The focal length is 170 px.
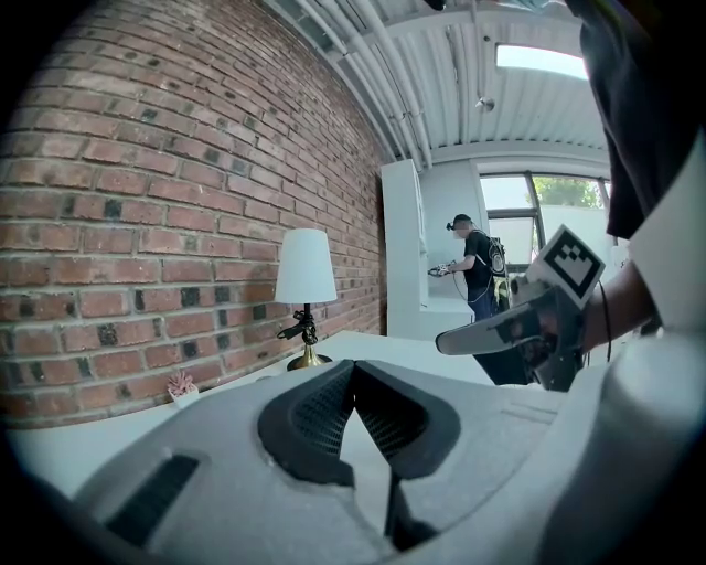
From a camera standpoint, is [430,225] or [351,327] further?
[430,225]

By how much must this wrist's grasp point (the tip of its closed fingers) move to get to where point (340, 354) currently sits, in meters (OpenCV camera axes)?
(-0.057, 0.205, 0.448)

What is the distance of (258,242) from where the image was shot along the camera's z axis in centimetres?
43.5

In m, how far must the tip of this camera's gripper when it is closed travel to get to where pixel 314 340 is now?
0.360

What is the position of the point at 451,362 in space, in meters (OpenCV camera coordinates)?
(0.314, 0.261, 0.462)

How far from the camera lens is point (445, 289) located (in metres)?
2.069

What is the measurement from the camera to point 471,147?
5.920 feet

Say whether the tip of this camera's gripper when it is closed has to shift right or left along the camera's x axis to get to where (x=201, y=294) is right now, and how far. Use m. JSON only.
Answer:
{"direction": "left", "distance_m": 0.357}

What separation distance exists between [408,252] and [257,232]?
0.992 meters

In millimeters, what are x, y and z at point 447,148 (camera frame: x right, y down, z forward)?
(1449, -2080, 1988)

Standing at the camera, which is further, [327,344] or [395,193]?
[395,193]

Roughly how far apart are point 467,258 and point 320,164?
1.407m

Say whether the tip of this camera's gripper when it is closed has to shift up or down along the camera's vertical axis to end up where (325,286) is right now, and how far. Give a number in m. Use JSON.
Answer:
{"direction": "up", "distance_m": 0.042}

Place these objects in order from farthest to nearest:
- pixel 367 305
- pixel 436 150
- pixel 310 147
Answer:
pixel 436 150 → pixel 367 305 → pixel 310 147

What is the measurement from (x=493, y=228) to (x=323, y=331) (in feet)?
9.247

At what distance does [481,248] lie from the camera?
1311 mm

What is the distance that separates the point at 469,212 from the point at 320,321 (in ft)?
8.351

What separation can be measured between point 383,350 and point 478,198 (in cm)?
264.6

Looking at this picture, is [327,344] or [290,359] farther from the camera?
[327,344]

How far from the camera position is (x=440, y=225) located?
222.4cm

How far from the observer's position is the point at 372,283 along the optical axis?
3.810ft

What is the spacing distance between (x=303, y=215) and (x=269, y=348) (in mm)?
477

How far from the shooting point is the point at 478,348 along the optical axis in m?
0.132

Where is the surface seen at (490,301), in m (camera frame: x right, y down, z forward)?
(1.270, 0.189, 1.300)

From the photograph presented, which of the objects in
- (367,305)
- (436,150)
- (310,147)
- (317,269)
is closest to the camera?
(317,269)

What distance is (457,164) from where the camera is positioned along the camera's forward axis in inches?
80.35

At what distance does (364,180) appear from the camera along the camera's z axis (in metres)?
1.068
